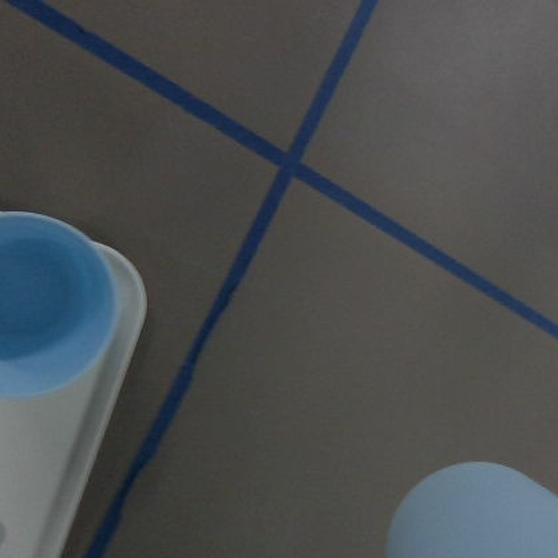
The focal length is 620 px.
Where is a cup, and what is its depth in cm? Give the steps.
Location: (20, 300)
Edges: (20, 213), (20, 396)
Size in pixels = 396 - 213 = 183 px
True size ~ 9.0 cm
Depth = focal length * true size / size in pixels = 620 * 9.0 / 183 = 30.5 cm
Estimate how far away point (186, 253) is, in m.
0.373
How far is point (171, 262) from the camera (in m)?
0.369
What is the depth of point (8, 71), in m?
0.308
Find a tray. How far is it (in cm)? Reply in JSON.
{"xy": [8, 462], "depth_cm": 32.8}
